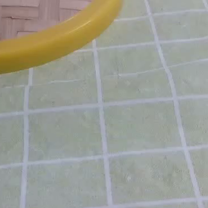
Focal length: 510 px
Camera distance of the spot at 186,198 (meters)? A rough figure will do. Tell me briefly. Answer: Close to 0.25 m.
Depth estimate for the spot at 175,173, please. [meters] A rough figure will do. Tell me briefly. Answer: Approximately 0.26 m.
How far off is the spot at 192,44 from the spot at 62,153 (meters)? A rough figure will do. Tell me briefly. Answer: Roughly 0.13 m.
Find the depth of the spot at 62,153. [meters] A rough figure will do. Answer in a sentence. Answer: That's 0.28 m.
What's the extra depth of the spot at 192,44 beyond the spot at 37,151 (meters)? A rough figure will do. Answer in a sentence. Answer: The spot at 192,44 sits 0.06 m further back.
Are the camera and the spot at 78,204 less than 0.5 m apart? Answer: yep
What is the Euclidean distance between the spot at 175,173 and the spot at 37,151 (meters)? A rough figure will do. Tell me briefly. Answer: Approximately 0.08 m.
Distance of the spot at 42,175 from the lens (meters)? A rough figure will do. Answer in a sentence. Answer: The camera is 0.27 m from the spot at 42,175.
